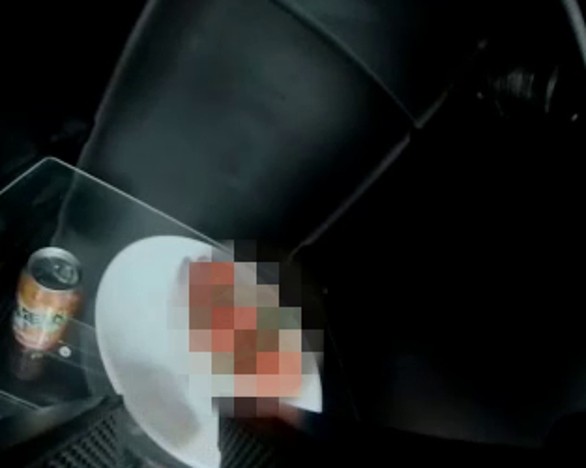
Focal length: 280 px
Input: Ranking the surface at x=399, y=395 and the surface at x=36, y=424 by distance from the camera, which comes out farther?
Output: surface at x=399, y=395
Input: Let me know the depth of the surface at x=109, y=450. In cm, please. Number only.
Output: 6.3
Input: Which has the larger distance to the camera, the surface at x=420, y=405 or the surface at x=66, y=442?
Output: surface at x=420, y=405
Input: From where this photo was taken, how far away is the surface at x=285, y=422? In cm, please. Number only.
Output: 7.1
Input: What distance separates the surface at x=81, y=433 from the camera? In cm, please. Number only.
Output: 5.1
